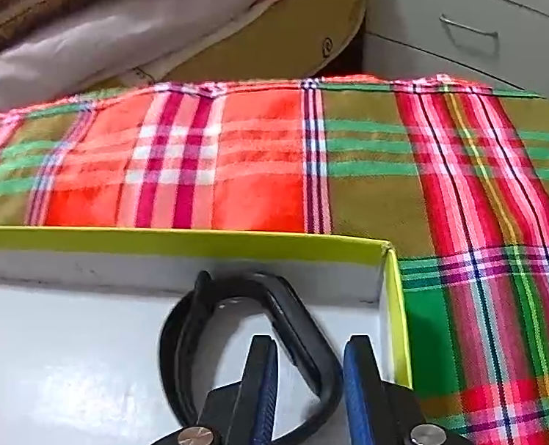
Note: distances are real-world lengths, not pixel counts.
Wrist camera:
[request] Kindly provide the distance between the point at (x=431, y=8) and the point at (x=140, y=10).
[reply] 47.0 centimeters
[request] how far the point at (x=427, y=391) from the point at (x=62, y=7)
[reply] 50.1 centimeters
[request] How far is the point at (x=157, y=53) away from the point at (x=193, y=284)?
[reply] 43.3 centimeters
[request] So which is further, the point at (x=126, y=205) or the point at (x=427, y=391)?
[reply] The point at (x=126, y=205)
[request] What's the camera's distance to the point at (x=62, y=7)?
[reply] 42.1 centimeters
